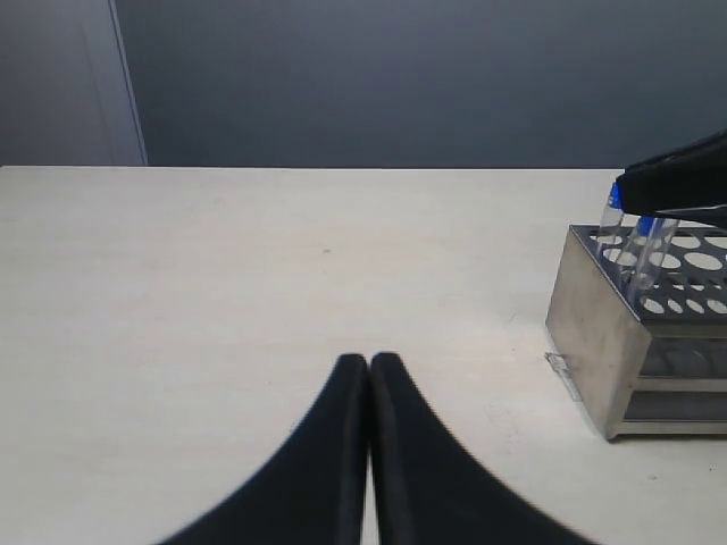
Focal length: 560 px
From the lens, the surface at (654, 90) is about 0.95 m away.
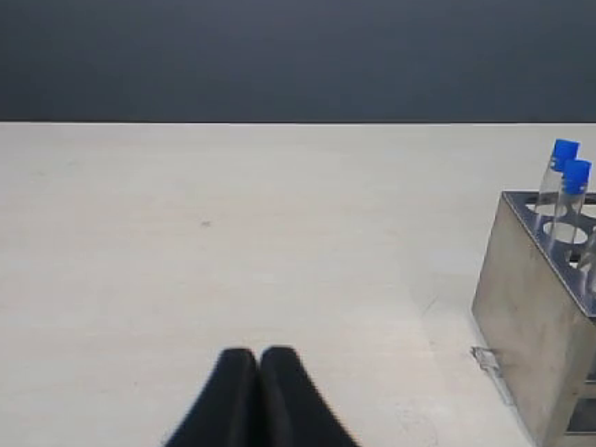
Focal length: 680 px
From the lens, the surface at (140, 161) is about 0.63 m away.
